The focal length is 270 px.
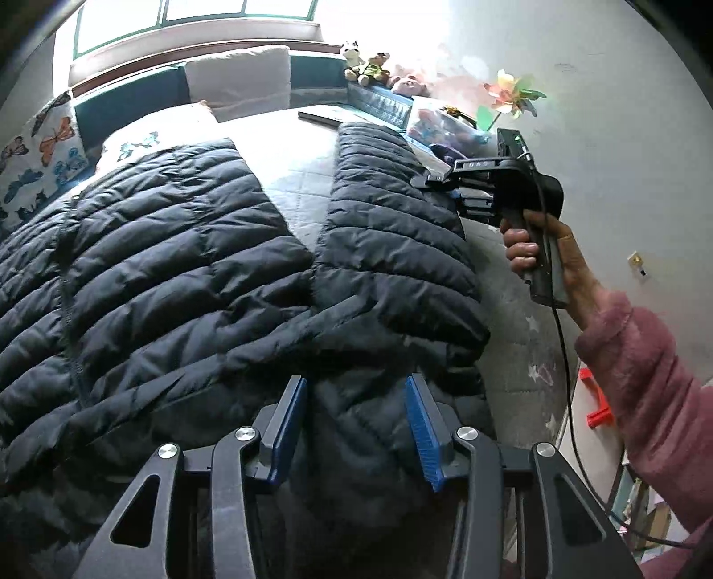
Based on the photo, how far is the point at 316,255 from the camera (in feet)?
0.753

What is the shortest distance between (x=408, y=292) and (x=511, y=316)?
0.166 meters

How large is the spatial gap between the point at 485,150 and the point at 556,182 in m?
1.402

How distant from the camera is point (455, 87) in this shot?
1.138 m

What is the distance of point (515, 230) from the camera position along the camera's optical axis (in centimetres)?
24.9

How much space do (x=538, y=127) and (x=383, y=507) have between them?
176.9 cm

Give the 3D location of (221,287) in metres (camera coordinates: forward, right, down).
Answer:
(0.189, -0.101, -0.015)

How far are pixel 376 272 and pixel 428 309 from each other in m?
0.049

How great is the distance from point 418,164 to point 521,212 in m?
0.192

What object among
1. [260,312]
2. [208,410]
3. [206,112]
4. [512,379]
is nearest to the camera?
[208,410]

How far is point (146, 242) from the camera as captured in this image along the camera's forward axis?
189 millimetres

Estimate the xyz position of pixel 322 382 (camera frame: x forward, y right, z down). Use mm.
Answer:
(157, -19, 44)

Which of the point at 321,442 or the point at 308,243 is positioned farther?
the point at 308,243

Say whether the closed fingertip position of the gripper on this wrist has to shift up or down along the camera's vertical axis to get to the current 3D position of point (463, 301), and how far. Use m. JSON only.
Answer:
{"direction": "up", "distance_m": 0.040}

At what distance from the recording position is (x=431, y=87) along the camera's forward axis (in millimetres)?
1227

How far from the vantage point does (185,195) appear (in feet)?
0.747

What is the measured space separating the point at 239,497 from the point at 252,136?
0.492m

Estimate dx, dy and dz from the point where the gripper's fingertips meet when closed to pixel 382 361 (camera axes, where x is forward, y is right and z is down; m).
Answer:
(0.036, 0.017, -0.002)

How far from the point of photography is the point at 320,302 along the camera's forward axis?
19.7cm

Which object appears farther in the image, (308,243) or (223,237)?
(308,243)

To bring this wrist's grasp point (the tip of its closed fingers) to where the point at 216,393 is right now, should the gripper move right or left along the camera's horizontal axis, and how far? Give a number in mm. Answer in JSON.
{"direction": "left", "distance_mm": 78}

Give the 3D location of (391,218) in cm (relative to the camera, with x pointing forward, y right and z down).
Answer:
(24.5, 3.5, -8.4)

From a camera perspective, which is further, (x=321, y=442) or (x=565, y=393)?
(x=565, y=393)

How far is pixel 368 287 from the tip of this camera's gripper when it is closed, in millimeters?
85

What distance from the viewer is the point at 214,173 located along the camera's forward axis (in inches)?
9.97

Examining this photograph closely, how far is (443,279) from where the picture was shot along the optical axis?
21.5cm

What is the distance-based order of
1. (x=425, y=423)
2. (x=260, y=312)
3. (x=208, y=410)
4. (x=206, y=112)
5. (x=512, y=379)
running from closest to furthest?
1. (x=425, y=423)
2. (x=208, y=410)
3. (x=260, y=312)
4. (x=512, y=379)
5. (x=206, y=112)
